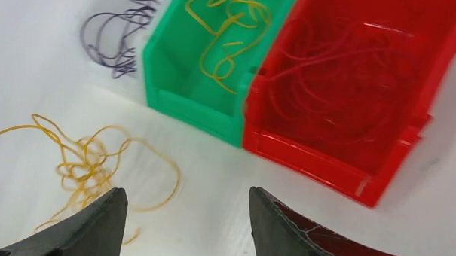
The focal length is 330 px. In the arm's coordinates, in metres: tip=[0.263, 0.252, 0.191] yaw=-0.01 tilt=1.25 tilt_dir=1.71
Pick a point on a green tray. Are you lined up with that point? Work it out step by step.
Green tray: at (189, 102)
Where the gripper would land if it went straight down: (267, 231)
Gap right in the picture ~ -0.056 m
Gap up in the picture ~ 0.123 m
Picture right, in the arm's axes = (cos(yaw), sin(yaw)) = (cos(-0.01), sin(-0.01)) = (1.000, -0.010)
Picture up, in the arm's axes = (-sin(yaw), cos(yaw)) = (0.010, 1.000)
Move = gap right * picture right + gap up * picture up = -0.056 * (1.000, -0.010) + 0.123 * (0.010, 1.000) = (-0.055, 0.124) m
New position = tip + move = (0.263, 0.252) + (-0.055, 0.124) = (0.208, 0.376) m
Distance to move = sqrt((-0.055)**2 + 0.124**2) = 0.136 m
Lined up (within 0.02 m)? 0.136 >= 0.02, so no
